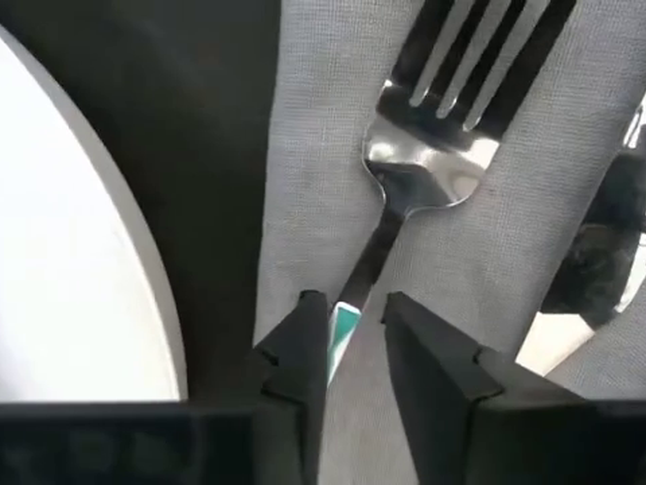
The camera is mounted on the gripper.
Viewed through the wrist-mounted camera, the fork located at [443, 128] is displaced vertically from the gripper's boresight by five centimetres up.
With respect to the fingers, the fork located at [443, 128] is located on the right.
